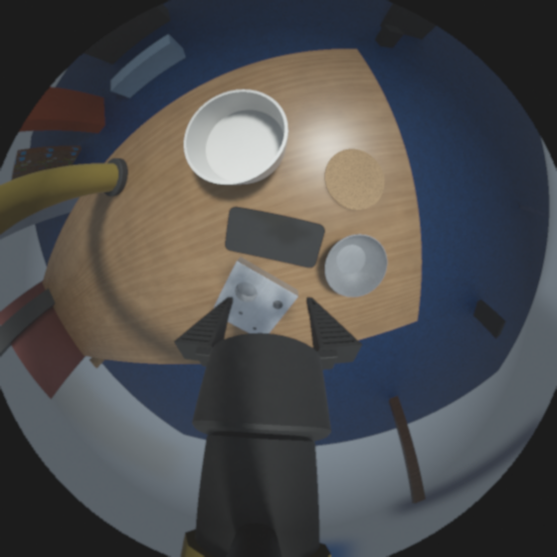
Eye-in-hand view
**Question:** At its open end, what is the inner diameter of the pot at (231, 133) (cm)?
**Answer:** 13.6

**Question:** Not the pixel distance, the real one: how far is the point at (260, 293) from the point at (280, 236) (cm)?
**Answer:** 10.6

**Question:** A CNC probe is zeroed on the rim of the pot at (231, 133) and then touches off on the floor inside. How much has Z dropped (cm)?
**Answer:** 5.9

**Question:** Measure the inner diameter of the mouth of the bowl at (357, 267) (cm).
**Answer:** 10.4

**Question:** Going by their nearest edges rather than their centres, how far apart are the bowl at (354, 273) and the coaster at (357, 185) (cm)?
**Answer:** 4.5

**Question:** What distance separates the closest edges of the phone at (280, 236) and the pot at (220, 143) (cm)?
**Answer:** 3.7

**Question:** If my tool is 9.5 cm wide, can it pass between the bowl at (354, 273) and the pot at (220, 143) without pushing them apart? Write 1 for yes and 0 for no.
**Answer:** 1

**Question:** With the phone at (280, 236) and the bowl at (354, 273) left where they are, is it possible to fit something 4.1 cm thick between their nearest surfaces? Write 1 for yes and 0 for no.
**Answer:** 0

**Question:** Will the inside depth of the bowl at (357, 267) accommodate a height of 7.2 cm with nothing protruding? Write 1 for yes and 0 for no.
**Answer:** 0

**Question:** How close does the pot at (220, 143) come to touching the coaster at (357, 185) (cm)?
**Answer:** 6.7

